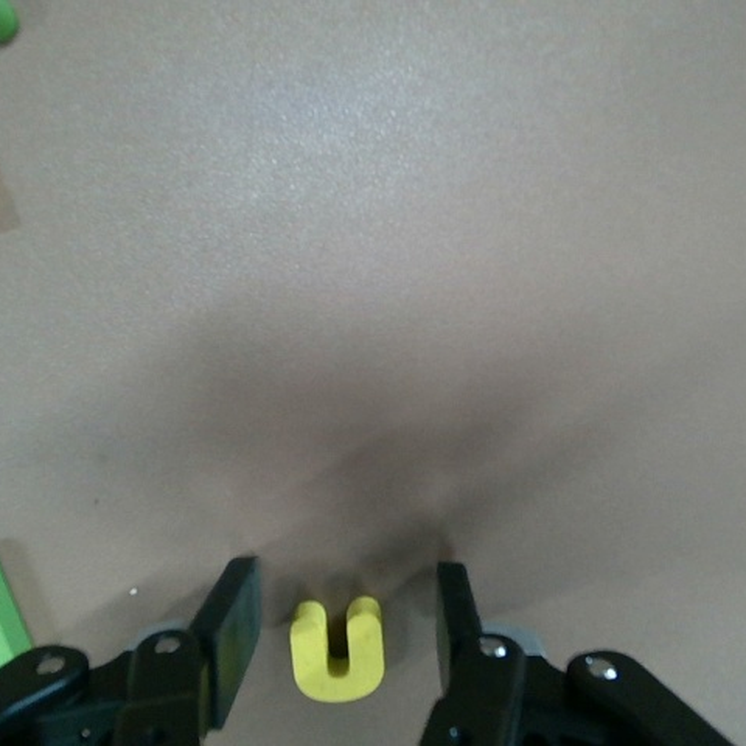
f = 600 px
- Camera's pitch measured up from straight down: 8°
